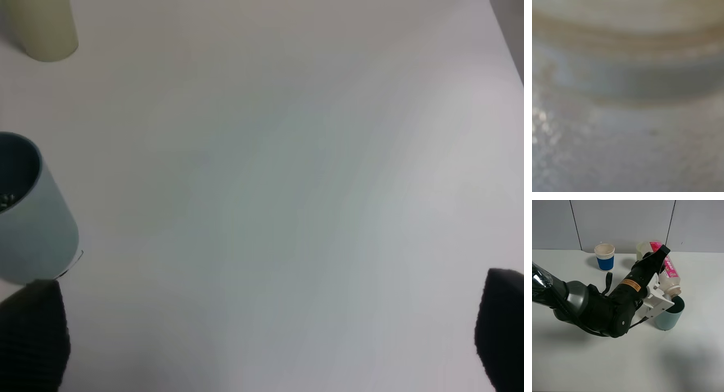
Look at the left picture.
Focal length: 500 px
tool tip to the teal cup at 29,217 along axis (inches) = 5
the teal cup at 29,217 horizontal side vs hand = left
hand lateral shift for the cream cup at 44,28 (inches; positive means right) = -7
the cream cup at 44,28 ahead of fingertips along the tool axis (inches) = 13
